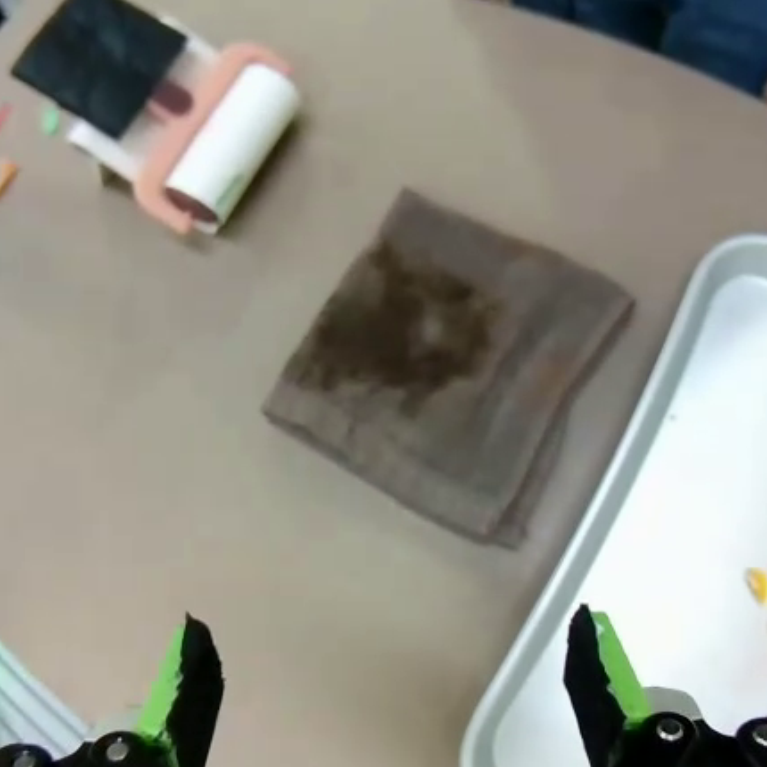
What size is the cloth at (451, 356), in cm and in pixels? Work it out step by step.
Real size ~ 16.0 cm
Edges: (385, 489), (511, 237)
Size in pixels = sqrt((511 - 385)**2 + (489 - 237)**2) = 282 px
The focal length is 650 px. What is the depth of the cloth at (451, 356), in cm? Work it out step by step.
Depth = focal length * real size / size in pixels = 650 * 16.0 / 282 = 36.9 cm
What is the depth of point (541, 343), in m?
0.334
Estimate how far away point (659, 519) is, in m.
0.318
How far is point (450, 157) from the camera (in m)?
0.390
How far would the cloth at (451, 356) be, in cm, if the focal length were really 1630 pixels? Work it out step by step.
Depth = focal length * real size / size in pixels = 1630 * 16.0 / 282 = 92.5 cm
